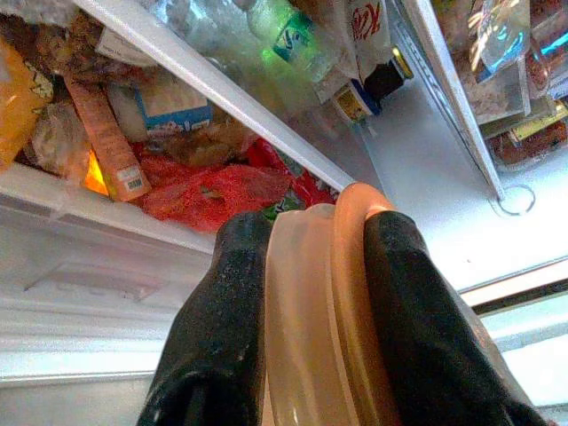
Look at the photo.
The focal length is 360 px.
Report the depth value at point (101, 215).
Approximately 42.3 centimetres
Work out which of point (462, 185) and point (481, 89) is closer to the camera.
Point (481, 89)
which of point (250, 224) and point (149, 82) does the camera see from farther away
Point (149, 82)
From the camera, how far is point (373, 329)?
Approximately 7.1 centimetres
Where along the depth axis is point (543, 39), counting from the camera?
Approximately 33.8 centimetres
I want to know how far point (373, 329) is from point (101, 215).
Approximately 42.3 centimetres
